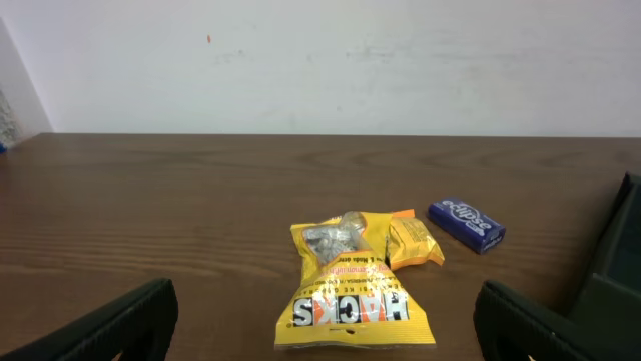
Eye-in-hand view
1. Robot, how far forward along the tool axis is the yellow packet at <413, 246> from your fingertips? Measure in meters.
0.186
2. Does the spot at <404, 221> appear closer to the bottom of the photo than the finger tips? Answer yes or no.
No
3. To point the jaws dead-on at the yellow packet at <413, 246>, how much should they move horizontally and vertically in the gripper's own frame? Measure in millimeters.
right: 88, then down: 124
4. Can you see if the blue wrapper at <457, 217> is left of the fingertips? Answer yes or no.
No
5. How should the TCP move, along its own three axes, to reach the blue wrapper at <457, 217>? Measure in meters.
right: 0.148, then down: 0.121, then forward: 0.234
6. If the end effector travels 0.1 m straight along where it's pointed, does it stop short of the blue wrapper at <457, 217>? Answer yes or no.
Yes
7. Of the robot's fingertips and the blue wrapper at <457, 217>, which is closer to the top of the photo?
The blue wrapper at <457, 217>
